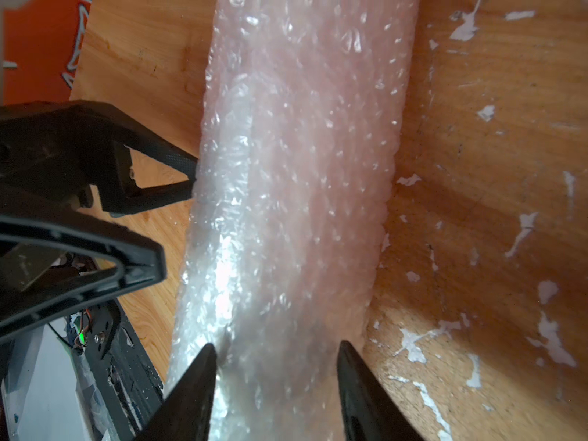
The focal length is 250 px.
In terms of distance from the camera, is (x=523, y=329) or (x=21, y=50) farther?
(x=21, y=50)

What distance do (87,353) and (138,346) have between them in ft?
0.423

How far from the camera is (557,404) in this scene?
0.112 meters

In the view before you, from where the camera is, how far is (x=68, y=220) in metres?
0.087

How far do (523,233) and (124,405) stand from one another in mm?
389

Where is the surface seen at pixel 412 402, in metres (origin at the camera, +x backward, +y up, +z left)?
(-0.137, -0.090, -0.062)

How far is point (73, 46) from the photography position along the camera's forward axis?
433mm

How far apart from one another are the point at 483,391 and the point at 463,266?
54 millimetres

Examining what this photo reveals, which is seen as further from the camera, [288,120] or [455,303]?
[455,303]

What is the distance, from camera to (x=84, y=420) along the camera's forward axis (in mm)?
319

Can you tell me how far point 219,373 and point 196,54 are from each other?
27.1 cm

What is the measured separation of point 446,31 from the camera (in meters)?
0.137

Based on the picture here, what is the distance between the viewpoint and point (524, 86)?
12.1cm

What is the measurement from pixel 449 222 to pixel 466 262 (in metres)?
0.020

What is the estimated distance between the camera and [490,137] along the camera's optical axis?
12.6 cm

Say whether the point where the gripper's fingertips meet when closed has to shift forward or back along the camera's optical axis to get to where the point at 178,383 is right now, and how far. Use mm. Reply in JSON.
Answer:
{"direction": "back", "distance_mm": 24}

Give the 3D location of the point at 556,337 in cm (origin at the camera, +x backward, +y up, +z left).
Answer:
(-11.2, -4.6, -11.1)

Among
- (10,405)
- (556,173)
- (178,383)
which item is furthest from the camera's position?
(10,405)

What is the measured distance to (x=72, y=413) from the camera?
1.132ft

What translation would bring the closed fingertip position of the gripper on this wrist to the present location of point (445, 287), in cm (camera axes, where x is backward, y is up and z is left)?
(-3.6, 1.7, -8.3)

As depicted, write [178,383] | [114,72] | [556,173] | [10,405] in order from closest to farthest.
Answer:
[178,383] < [556,173] < [114,72] < [10,405]

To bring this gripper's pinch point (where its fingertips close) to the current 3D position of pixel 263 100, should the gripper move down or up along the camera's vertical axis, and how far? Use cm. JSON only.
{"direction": "up", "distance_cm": 9.1}

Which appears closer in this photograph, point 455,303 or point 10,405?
point 455,303

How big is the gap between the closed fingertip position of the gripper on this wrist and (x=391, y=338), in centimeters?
7.7

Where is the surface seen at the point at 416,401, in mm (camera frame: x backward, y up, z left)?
(-136, -89, -64)

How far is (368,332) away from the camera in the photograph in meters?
0.150

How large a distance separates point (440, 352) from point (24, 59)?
0.681 metres
